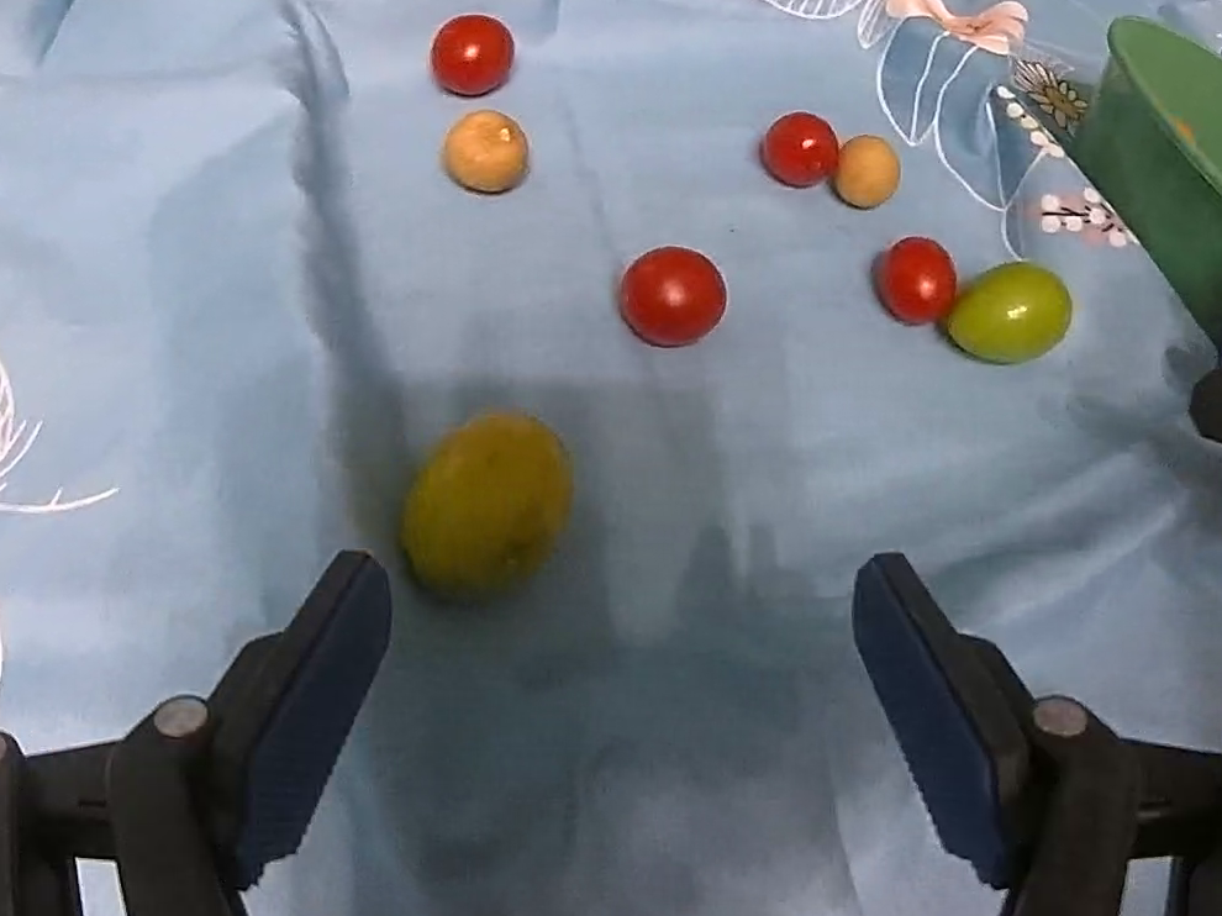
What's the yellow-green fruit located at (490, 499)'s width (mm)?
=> ~32 millimeters
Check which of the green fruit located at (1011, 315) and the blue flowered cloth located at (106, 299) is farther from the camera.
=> the green fruit
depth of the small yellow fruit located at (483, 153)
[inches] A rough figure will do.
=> ~9 inches
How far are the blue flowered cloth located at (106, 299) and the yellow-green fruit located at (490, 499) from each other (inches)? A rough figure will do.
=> ~6 inches
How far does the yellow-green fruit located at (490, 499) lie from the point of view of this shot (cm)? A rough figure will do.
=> ~15 centimeters
